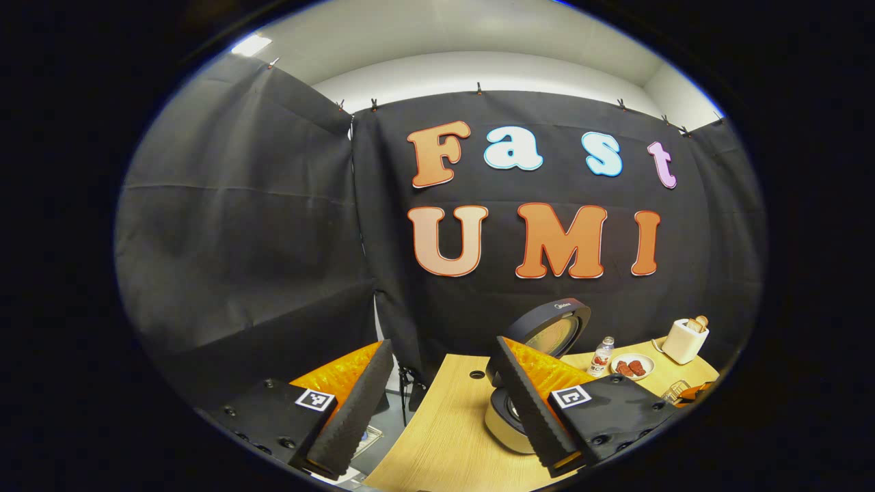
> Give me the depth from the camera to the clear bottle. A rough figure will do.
18 inches
